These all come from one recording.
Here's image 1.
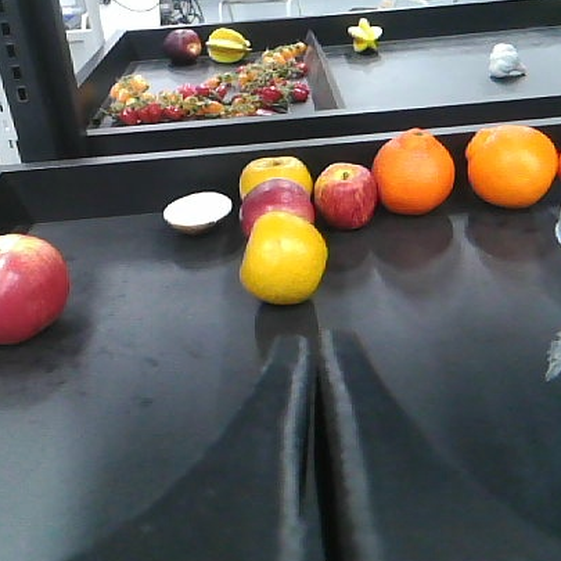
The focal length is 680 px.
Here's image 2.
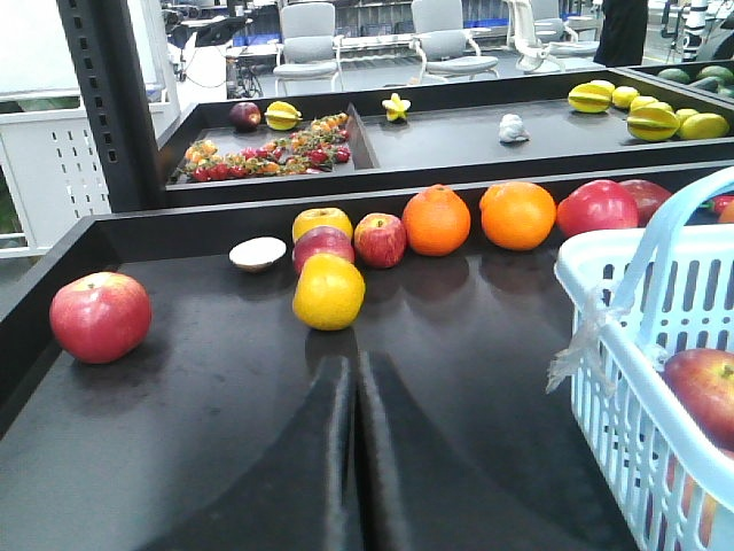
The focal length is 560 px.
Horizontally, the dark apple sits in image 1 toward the left.
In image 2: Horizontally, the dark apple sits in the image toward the left.
